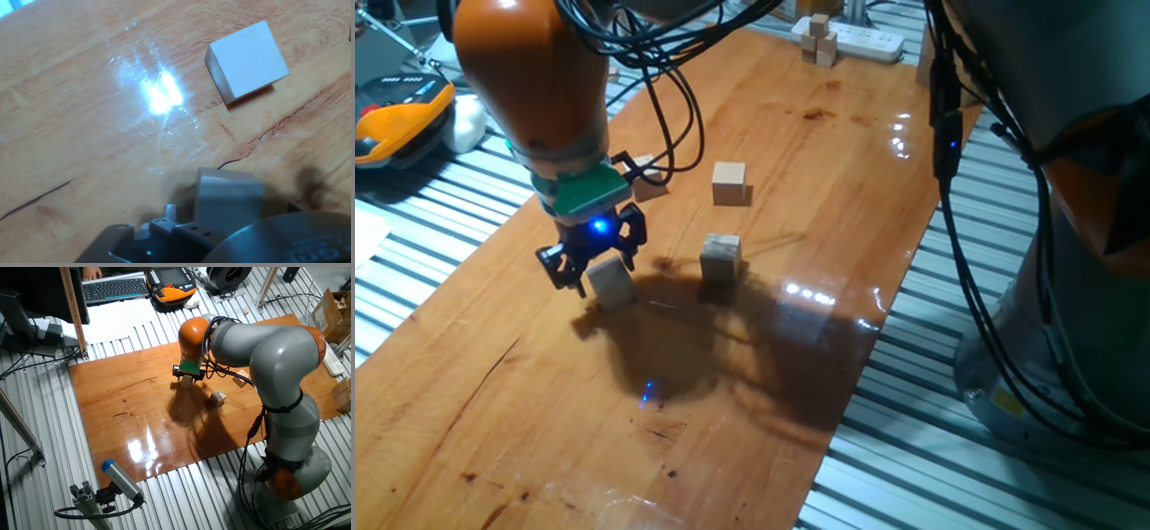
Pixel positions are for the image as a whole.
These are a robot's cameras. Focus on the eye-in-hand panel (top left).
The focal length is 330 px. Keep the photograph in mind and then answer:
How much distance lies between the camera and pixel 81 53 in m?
0.313

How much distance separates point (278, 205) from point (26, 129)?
9.67 inches

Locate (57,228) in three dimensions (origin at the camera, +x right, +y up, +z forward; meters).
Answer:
(-0.109, -0.089, 0.305)

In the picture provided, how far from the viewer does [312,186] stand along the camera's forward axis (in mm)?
311

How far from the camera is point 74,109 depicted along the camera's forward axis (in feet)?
1.020

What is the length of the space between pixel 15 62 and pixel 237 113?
0.214 meters

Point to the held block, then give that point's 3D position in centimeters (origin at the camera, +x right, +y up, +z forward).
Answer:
(227, 199), at (4.1, -5.3, 26.0)

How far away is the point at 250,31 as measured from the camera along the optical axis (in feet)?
0.868

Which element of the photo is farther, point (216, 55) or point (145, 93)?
point (145, 93)

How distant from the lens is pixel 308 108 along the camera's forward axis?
1.028 ft

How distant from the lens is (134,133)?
0.310m

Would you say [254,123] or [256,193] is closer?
[256,193]

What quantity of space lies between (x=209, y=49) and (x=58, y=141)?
6.36 inches

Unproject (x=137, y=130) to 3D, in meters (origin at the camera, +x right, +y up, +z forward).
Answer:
(-0.035, 0.001, 0.311)

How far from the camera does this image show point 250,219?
0.259 metres

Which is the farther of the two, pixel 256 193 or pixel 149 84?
pixel 149 84

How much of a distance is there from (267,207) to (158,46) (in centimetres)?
18.3

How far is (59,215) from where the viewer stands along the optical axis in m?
0.306
